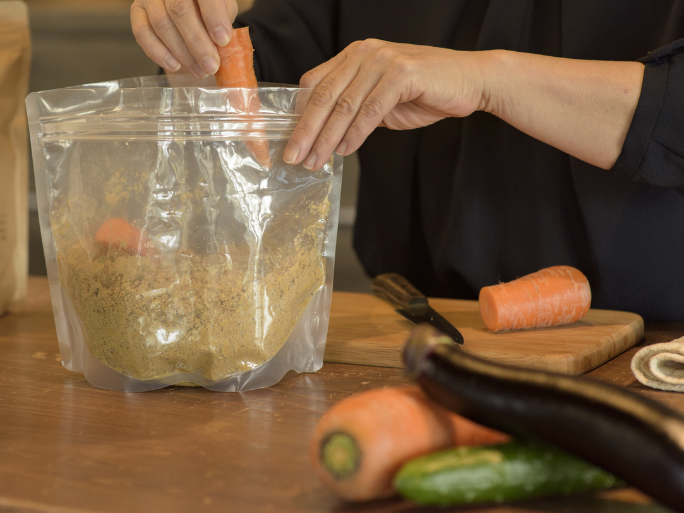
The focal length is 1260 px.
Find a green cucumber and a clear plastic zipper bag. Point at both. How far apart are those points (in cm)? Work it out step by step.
Green cucumber: pixel (498, 475), depth: about 71.2 cm
Clear plastic zipper bag: pixel (182, 233), depth: about 90.4 cm
Difference in the image plane: about 22.8 cm
Depth difference = 90.4 - 71.2 = 19.2 cm
Total distance = sqrt(difference in the image plane^2 + depth difference^2) = sqrt(22.8^2 + 19.2^2) = 29.8 cm
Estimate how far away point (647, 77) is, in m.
0.992
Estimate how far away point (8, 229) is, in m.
1.154
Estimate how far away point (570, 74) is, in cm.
99.6
